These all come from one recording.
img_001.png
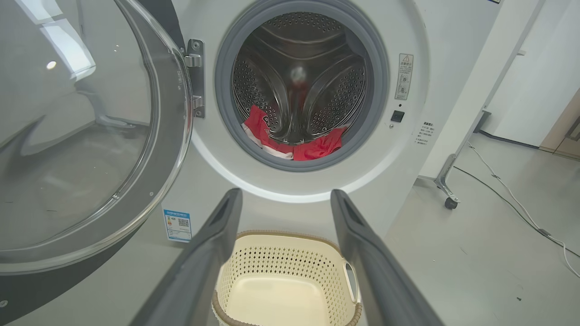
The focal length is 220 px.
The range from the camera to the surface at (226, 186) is 49.2 cm.
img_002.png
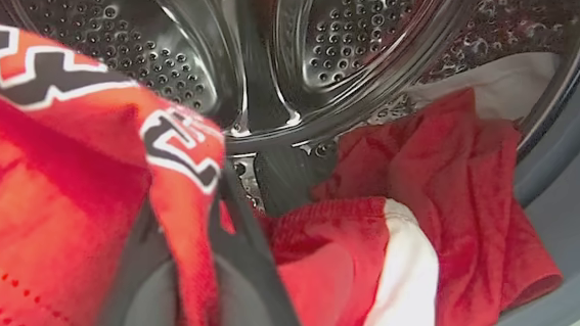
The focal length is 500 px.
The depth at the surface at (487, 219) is 26.8 cm.
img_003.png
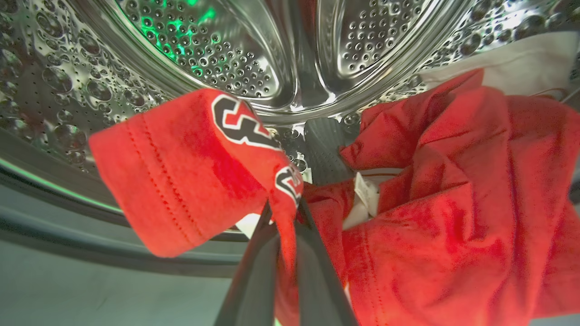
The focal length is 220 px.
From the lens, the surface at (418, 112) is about 20.8 cm away.
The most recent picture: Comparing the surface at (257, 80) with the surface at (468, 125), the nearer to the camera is the surface at (468, 125).
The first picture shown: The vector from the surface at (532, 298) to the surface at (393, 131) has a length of 78.8 cm.
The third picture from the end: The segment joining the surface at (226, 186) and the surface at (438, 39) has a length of 47.6 cm.
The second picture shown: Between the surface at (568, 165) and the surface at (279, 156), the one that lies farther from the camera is the surface at (279, 156).
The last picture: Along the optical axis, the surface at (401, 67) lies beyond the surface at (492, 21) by 10.1 cm.
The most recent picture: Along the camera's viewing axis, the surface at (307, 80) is 35.9 cm out.
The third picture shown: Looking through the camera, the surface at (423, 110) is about 20.3 cm away.
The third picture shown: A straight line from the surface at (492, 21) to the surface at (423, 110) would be 15.1 cm long.
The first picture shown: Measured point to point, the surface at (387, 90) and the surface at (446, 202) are 89.3 cm apart.
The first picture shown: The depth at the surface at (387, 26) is 34.5 cm.
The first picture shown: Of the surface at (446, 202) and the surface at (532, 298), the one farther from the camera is the surface at (446, 202).
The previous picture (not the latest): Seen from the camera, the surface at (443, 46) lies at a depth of 50.8 cm.
